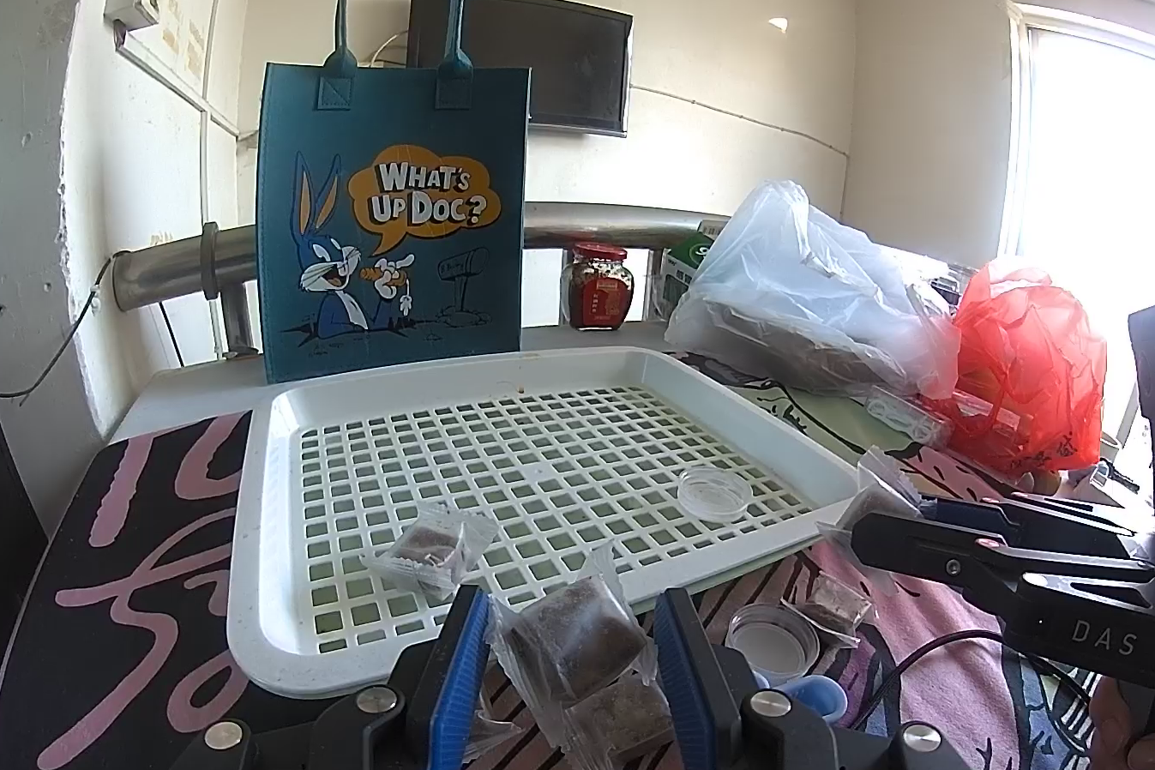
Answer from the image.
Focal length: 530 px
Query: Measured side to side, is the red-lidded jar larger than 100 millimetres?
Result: no
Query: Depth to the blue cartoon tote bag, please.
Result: 406 millimetres
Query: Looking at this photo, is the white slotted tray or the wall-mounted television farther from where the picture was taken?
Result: the wall-mounted television
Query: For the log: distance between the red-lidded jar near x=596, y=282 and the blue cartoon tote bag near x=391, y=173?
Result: 264 millimetres
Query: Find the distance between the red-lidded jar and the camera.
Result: 579 millimetres
